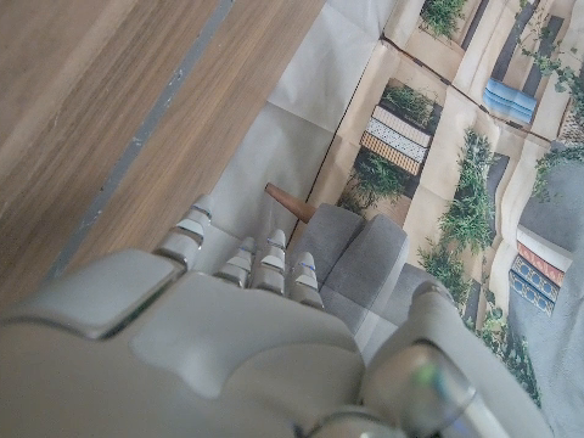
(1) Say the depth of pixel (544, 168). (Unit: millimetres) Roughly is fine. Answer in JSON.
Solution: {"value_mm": 537}
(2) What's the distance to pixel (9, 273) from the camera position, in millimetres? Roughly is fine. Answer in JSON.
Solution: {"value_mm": 190}
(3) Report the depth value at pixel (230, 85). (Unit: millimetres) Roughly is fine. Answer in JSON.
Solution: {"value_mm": 340}
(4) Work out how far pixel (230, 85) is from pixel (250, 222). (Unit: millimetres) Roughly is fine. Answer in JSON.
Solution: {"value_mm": 221}
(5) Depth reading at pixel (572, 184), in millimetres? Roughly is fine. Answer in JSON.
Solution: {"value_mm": 526}
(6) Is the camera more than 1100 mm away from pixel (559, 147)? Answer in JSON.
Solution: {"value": false}
